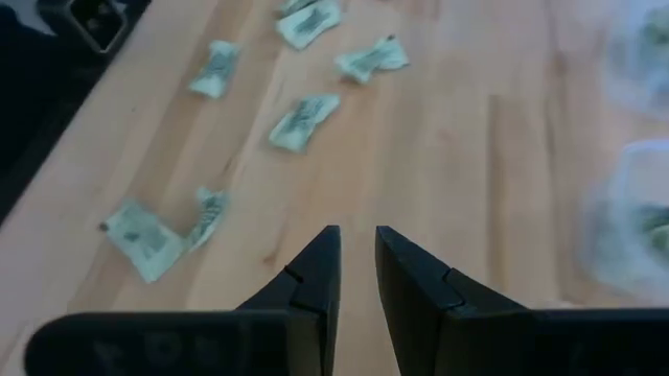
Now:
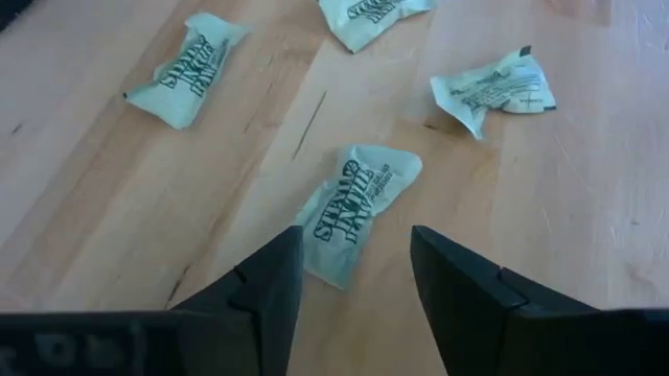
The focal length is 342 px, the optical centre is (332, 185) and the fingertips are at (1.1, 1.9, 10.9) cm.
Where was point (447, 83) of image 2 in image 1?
[349, 58]
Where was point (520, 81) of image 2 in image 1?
[388, 52]
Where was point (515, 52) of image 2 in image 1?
[385, 38]
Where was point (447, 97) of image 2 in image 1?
[349, 65]
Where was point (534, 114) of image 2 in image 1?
[395, 70]
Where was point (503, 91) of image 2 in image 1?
[378, 59]
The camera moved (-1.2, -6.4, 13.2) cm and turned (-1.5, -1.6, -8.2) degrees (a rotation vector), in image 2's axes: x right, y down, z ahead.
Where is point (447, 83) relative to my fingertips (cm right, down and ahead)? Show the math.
Match in image 1: (349, 58)
Lens distortion: small
With the camera's turn undone = (349, 58) rotated by (1.5, 1.6, 8.2) degrees = (378, 52)
Parallax in x = 378 - 447 = -69 px
Pixels from centre = 378 - 332 = 46 px
Depth = (focal length × move right - pixels from centre × move ahead) / parallax = (342 × (-1.2) - 46 × 13.2) / (-69) = (-410.4 - 607.2) / (-69) = -1017.6 / (-69) = 14.7 cm
Right of the camera = (x - centre x) × depth / focal length = (447 - 332) × 14.7 / 342 = 4.9 cm
Down from the camera = (y - centre y) × depth / focal length = (83 - 185) × 14.7 / 342 = -4.4 cm
Offset = (right, down, depth) - fingertips = (4.9, -4.4, 14.7) - (1.1, 1.9, 10.9) = (3.8, -6.3, 3.8) cm
Would the fingertips close on that exact spot? no
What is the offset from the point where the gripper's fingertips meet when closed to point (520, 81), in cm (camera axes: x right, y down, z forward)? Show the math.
Match in image 1: (388, 52)
Lens distortion: small
With the camera's turn undone = (388, 52) rotated by (1.5, 1.6, 8.2) degrees = (418, 51)
Parallax in x = 418 - 520 = -102 px
Pixels from centre = 418 - 332 = 86 px
Depth = (focal length × move right - pixels from centre × move ahead) / parallax = (342 × (-1.2) - 86 × 13.2) / (-102) = (-410.4 - 1135.2) / (-102) = -1545.6 / (-102) = 15.2 cm
Right of the camera = (x - centre x) × depth / focal length = (520 - 332) × 15.2 / 342 = 8.4 cm
Down from the camera = (y - centre y) × depth / focal length = (81 - 185) × 15.2 / 342 = -4.6 cm
Offset = (right, down, depth) - fingertips = (8.4, -4.6, 15.2) - (1.1, 1.9, 10.9) = (7.3, -6.5, 4.3) cm
Would the fingertips close on that exact spot? no
